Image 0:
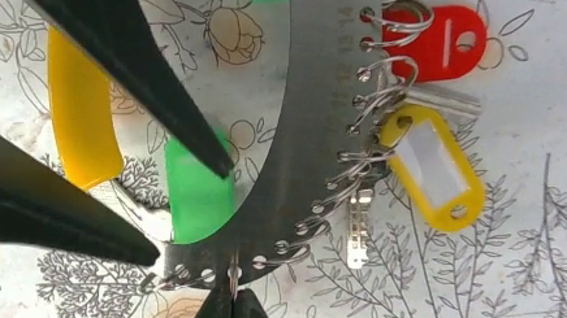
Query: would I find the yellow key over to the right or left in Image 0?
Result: right
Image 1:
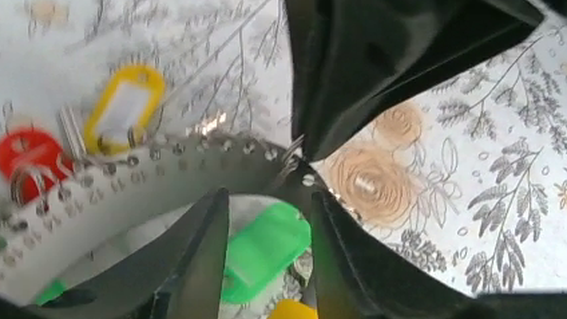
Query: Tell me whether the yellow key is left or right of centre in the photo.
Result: left
